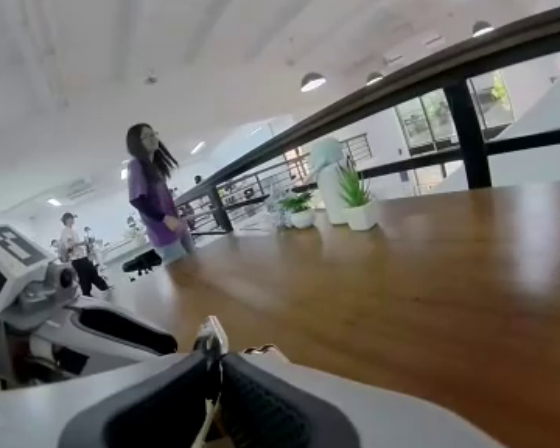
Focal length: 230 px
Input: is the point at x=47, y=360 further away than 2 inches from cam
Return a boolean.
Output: true
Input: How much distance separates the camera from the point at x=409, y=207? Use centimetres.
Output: 46.9 centimetres
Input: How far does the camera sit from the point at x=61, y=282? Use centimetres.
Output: 14.4 centimetres
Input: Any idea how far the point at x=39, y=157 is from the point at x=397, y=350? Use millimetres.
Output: 5070 millimetres
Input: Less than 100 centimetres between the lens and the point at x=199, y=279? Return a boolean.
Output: true
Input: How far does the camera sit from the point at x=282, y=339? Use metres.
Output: 0.230 metres
